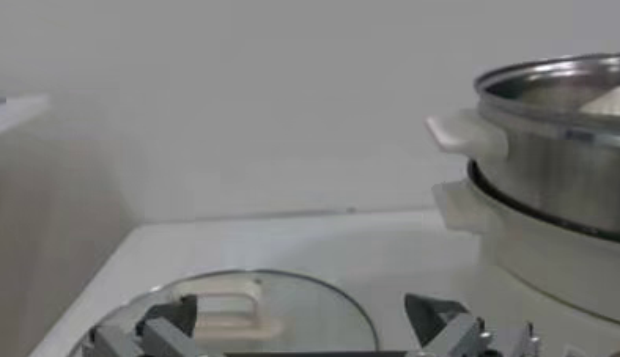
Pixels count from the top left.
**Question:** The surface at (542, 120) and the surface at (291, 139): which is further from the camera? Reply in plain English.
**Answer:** Measured from the camera, the farther of the surface at (542, 120) and the surface at (291, 139) is the surface at (291, 139).

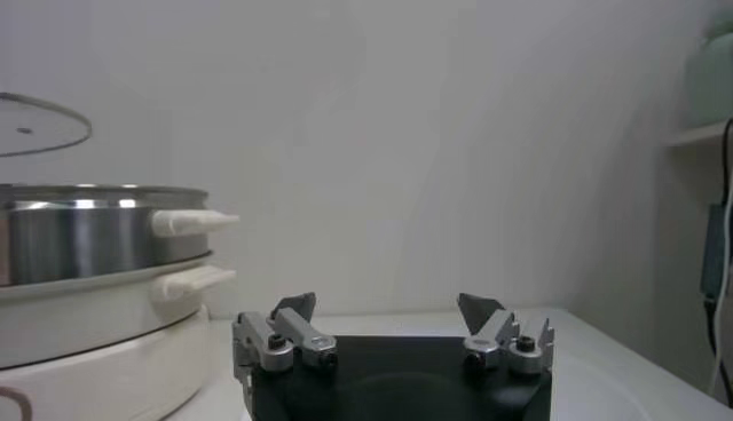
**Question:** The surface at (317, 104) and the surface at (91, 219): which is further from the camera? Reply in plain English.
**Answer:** Measured from the camera, the farther of the surface at (317, 104) and the surface at (91, 219) is the surface at (317, 104).

